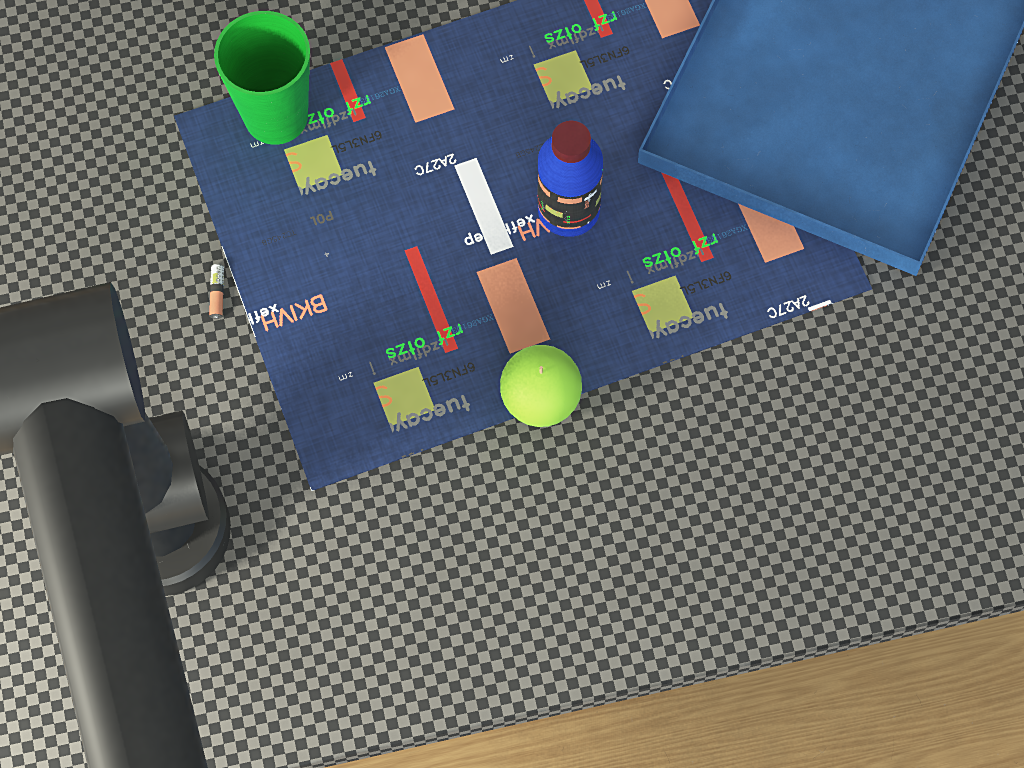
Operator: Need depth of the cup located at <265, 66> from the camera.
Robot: Approximately 1.89 meters
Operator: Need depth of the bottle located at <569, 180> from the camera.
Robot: Approximately 1.78 meters
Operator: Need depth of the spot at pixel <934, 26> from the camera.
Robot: Approximately 1.93 meters
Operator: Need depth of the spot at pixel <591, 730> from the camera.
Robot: Approximately 2.53 meters
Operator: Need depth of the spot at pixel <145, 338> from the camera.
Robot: Approximately 1.84 meters
